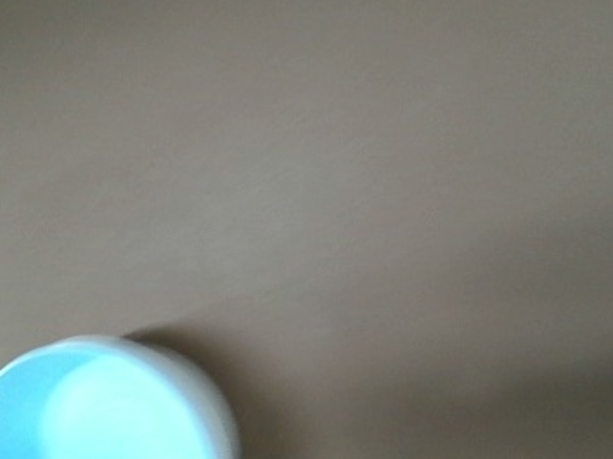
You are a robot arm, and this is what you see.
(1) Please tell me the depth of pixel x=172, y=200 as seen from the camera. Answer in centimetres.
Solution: Roughly 32 centimetres.
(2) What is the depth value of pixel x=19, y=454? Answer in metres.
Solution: The depth is 0.30 metres.
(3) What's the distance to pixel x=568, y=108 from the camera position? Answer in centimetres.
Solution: Its depth is about 28 centimetres.
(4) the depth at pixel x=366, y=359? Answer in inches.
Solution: Its depth is about 12 inches.
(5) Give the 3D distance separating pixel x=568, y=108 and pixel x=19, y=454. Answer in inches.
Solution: approx 11 inches
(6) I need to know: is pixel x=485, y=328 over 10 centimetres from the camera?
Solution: Yes
